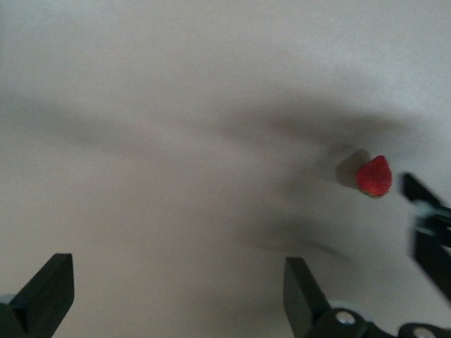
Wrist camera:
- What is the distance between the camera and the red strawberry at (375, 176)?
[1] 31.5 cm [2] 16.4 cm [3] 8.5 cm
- 1
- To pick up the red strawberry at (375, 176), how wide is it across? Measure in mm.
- 31 mm
